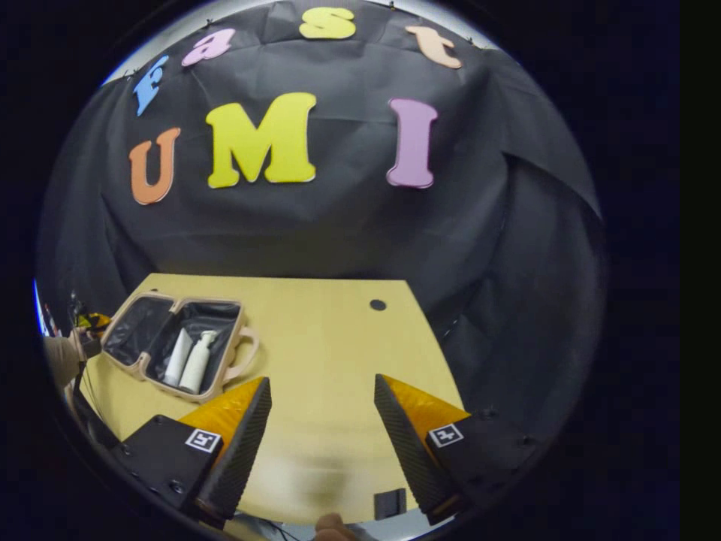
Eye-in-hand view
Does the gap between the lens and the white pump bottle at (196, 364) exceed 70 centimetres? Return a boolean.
False
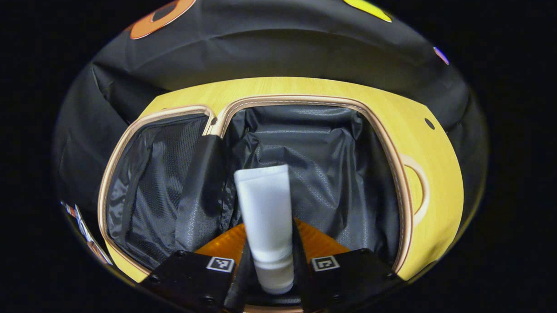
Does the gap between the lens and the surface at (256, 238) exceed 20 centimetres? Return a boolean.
False
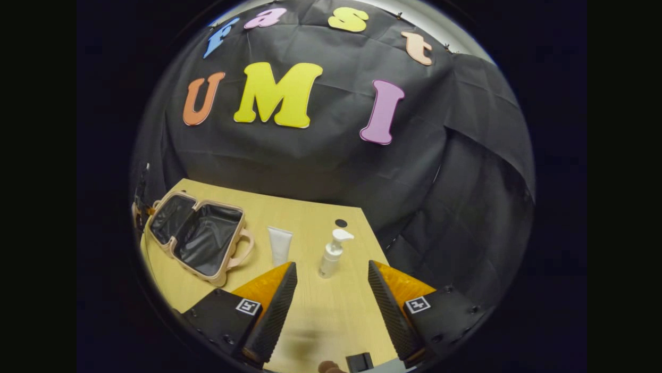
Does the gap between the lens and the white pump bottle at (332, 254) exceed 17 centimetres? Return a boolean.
True
